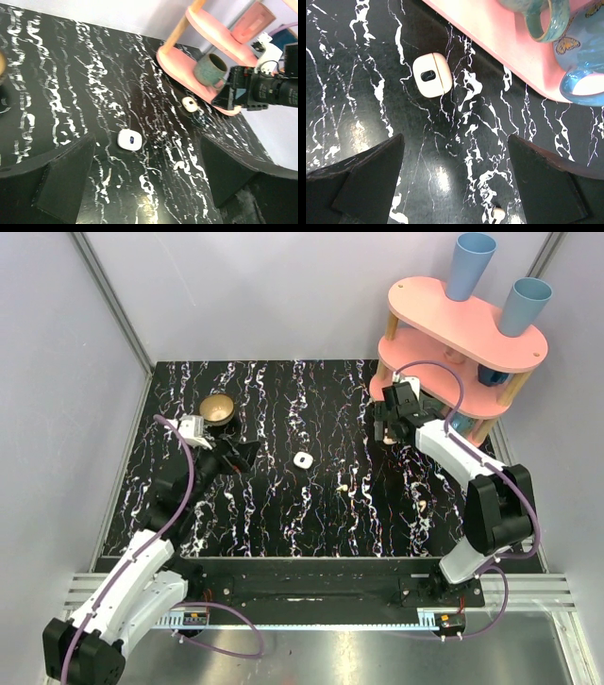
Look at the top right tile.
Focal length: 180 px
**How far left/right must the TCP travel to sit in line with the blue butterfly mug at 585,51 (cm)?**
Approximately 13.6 centimeters right.

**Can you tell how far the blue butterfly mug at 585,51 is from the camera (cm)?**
Roughly 18.7 centimeters from the viewpoint.

